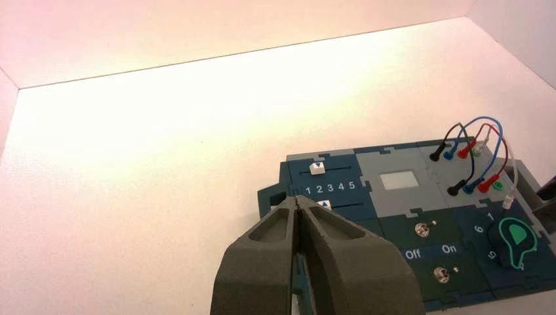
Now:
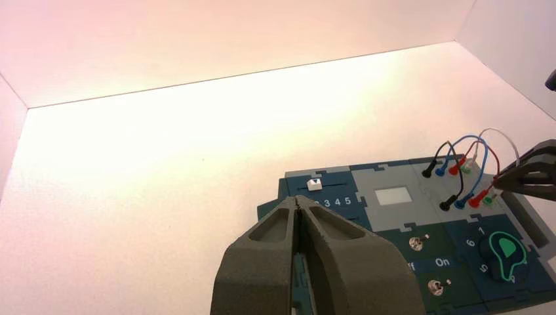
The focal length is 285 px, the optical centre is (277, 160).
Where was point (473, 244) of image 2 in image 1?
[481, 230]
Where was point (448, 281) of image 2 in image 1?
[455, 269]
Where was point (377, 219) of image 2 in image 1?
[383, 204]
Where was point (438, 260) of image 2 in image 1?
[444, 246]
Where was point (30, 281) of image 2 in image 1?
[27, 266]
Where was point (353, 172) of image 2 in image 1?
[357, 156]
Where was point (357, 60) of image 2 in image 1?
[362, 37]
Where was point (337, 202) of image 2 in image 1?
[340, 187]
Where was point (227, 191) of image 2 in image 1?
[227, 174]
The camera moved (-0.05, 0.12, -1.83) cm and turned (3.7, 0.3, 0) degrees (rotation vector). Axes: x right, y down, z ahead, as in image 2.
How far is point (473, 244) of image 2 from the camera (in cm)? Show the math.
Same point in image 1: (481, 230)
Lens distortion: small
With the camera's turn undone = (481, 230) rotated by (-3.7, -0.3, 0) degrees = (482, 250)
Parallax in x = 482 - 473 = 9 px, too small to triangulate
Depth by eye: about 36.6 cm
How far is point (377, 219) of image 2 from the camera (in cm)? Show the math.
Same point in image 1: (383, 204)
Lens distortion: small
With the camera's turn undone = (383, 204) rotated by (-3.7, -0.3, 0) degrees = (383, 223)
Parallax in x = 383 - 377 = 6 px, too small to triangulate
Depth by eye: about 38.3 cm
